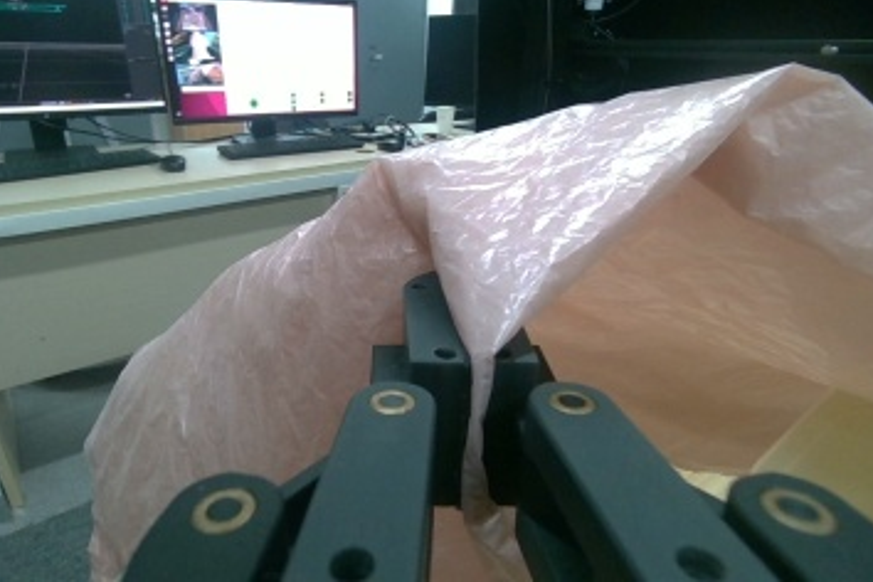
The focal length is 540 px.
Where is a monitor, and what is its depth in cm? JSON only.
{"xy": [262, 48], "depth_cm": 158.0}
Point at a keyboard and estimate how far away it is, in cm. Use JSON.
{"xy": [30, 168], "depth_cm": 126.5}
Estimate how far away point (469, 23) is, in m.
1.980
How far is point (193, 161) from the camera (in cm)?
145.0
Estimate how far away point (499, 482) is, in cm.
8.3
